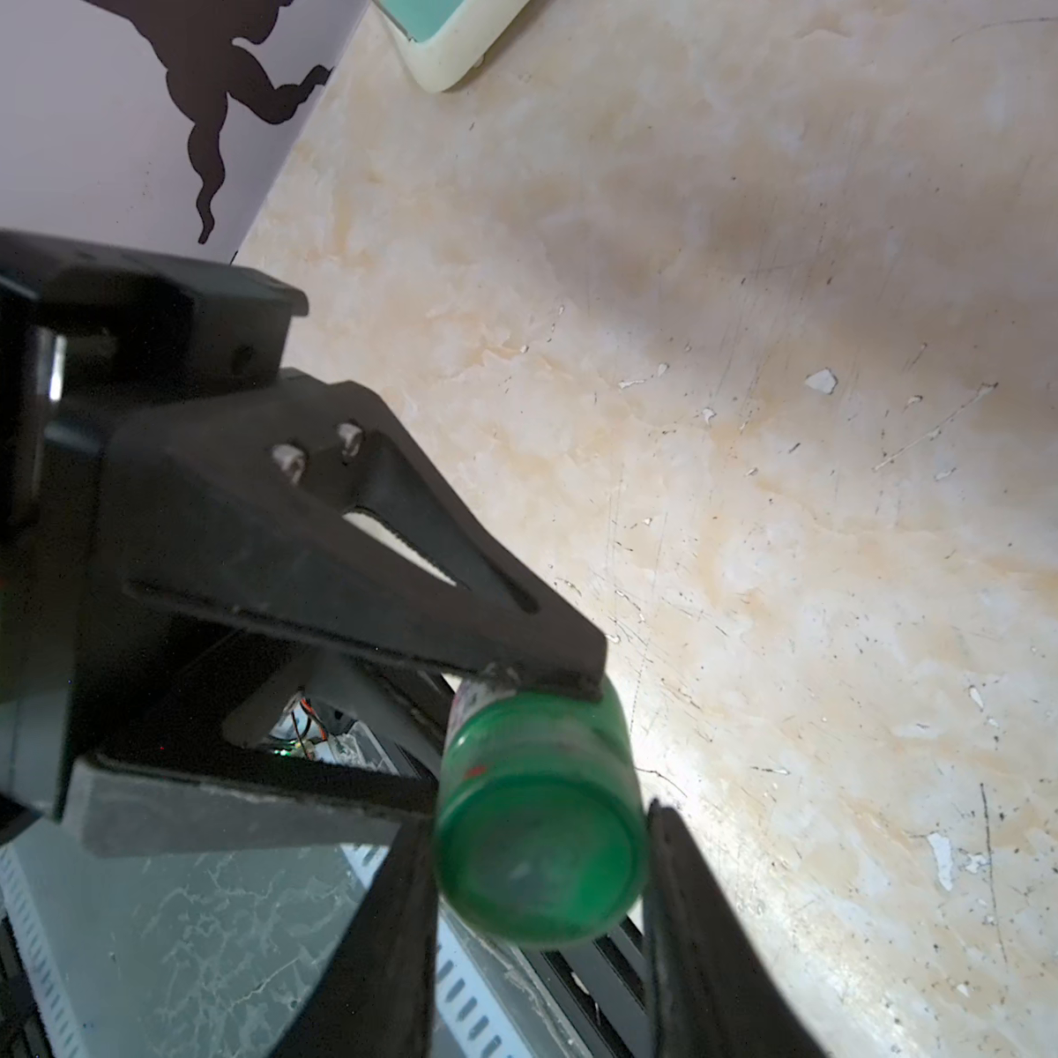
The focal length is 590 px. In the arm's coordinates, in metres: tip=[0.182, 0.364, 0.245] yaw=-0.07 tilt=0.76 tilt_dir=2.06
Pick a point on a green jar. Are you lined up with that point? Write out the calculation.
Green jar: pixel (537, 813)
Going straight down, the gripper lands at: (534, 847)
Offset right in the image ~ 0.004 m
Offset up in the image ~ 0.008 m
Image right, in the arm's axes = (cos(yaw), sin(yaw)) = (cos(-0.07), sin(-0.07)) = (0.998, -0.070)
Image up, in the arm's axes = (-sin(yaw), cos(yaw)) = (0.070, 0.998)
Move = offset right * image right + offset up * image up = 0.004 * (0.998, -0.070) + 0.008 * (0.070, 0.998) = (0.005, 0.008) m
New position = tip + move = (0.182, 0.364) + (0.005, 0.008) = (0.187, 0.372) m
Length of the move = sqrt(0.005**2 + 0.008**2) = 0.009 m
Lined up (within 0.02 m)? 0.009 < 0.02, so yes
